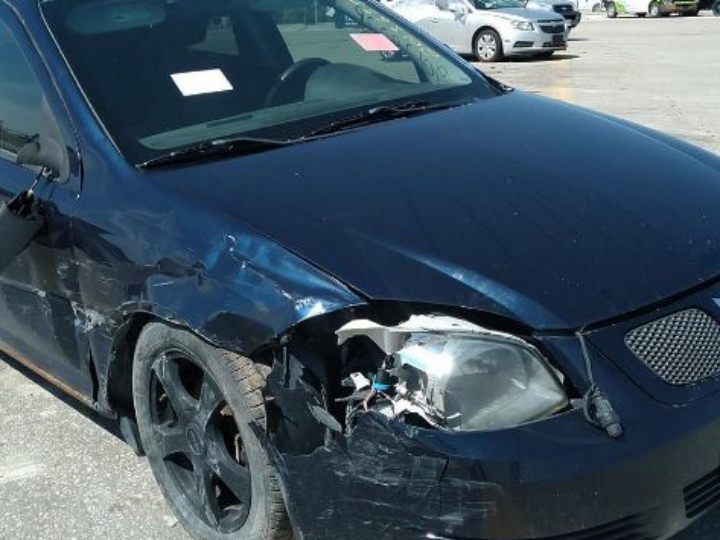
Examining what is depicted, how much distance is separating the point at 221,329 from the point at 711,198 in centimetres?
146

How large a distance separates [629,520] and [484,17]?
18113 mm

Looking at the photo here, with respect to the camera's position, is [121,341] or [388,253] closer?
[388,253]

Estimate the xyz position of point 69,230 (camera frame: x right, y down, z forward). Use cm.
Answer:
(-88, -12, 286)

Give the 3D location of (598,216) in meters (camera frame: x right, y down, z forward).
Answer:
(0.62, -0.14, 2.53)

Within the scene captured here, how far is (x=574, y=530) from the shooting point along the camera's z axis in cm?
210

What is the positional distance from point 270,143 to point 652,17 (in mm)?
42273

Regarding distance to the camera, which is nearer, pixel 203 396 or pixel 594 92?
pixel 203 396

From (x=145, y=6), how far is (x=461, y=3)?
57.2 ft

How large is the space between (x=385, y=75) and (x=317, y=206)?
1.27 metres

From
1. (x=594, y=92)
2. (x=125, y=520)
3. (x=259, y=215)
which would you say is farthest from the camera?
(x=594, y=92)

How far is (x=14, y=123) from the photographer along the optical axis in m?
3.20

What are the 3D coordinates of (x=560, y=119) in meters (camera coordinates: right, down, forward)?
(0.69, -0.52, 3.34)

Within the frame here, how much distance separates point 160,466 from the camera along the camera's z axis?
2868 mm

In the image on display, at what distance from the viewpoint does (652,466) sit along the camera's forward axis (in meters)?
2.11

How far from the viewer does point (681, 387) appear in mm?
2199

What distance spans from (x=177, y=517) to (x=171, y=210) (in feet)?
3.16

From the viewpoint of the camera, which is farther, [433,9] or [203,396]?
[433,9]

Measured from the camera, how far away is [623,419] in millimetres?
2103

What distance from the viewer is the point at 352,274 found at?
7.27 ft

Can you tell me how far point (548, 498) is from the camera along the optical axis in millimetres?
2054

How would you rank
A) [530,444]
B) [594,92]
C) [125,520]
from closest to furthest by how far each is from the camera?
[530,444], [125,520], [594,92]

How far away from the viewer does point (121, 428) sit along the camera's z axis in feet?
10.1
